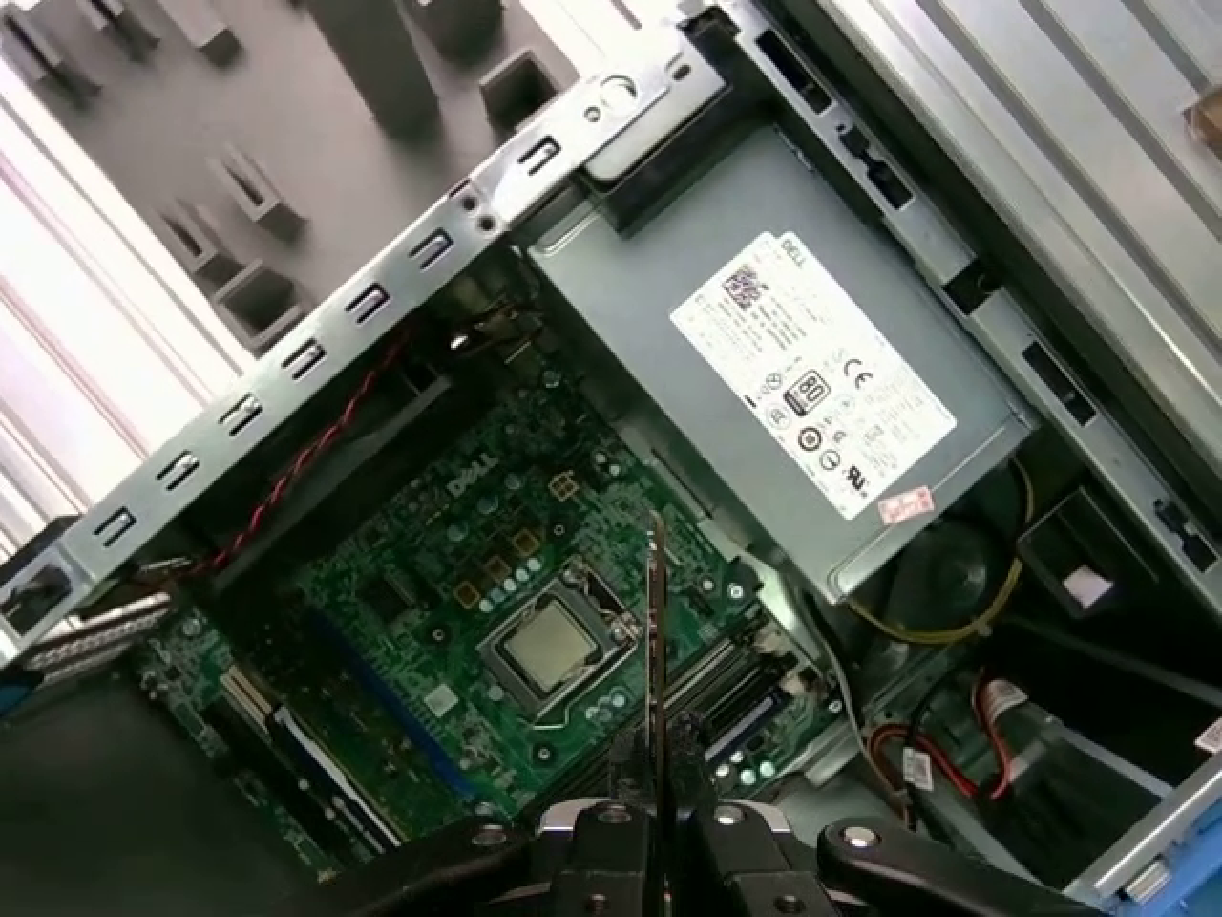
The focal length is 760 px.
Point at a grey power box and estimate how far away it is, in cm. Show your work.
Location: (783, 335)
Edges: (672, 203), (932, 518)
Apparent size = √((932 - 672)² + (518 - 203)²) = 408 px
Real size ≈ 11.7 cm
Depth = focal length × real size / apparent size = 760 × 11.7 / 408 = 21.8 cm
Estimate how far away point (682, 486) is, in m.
0.360
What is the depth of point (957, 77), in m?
0.370
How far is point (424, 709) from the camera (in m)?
0.356
